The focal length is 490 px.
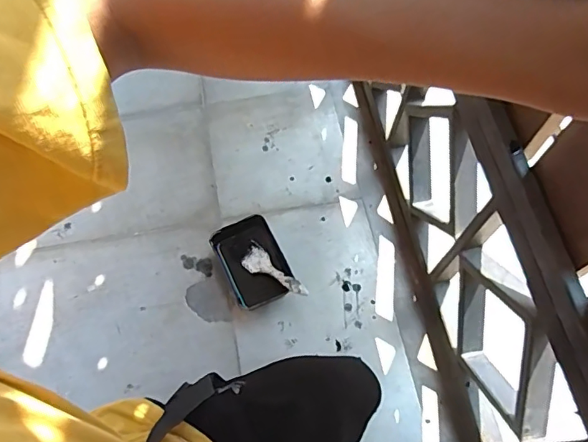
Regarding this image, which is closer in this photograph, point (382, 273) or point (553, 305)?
point (553, 305)

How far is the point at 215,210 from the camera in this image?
3.389ft

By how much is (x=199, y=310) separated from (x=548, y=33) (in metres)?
0.795

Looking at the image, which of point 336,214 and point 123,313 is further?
point 336,214

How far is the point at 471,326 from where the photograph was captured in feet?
2.707

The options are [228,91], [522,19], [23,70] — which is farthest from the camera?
[228,91]

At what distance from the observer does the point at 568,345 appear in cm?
56.2

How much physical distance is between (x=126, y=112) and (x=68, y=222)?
0.295 meters

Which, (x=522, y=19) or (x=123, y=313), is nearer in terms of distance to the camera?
(x=522, y=19)

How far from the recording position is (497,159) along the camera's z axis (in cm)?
63.4

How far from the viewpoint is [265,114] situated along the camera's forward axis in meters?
1.149

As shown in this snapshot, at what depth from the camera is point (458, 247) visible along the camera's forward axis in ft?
2.591

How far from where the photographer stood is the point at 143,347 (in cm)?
89.5

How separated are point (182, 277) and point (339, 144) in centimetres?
44.7

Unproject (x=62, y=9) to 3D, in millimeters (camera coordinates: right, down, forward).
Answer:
(-104, -94, 228)

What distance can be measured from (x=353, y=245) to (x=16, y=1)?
2.709ft

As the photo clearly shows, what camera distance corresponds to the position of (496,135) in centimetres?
63.2

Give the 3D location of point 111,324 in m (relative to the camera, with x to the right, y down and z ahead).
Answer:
(-0.350, 0.199, 0.912)

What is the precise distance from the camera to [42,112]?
0.716 feet

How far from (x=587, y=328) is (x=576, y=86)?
0.365m

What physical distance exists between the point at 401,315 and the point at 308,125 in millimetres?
469

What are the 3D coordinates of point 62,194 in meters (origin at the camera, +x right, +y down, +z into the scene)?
(-0.131, -0.014, 0.277)

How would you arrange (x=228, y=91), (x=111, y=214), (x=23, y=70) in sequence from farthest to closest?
(x=228, y=91) → (x=111, y=214) → (x=23, y=70)
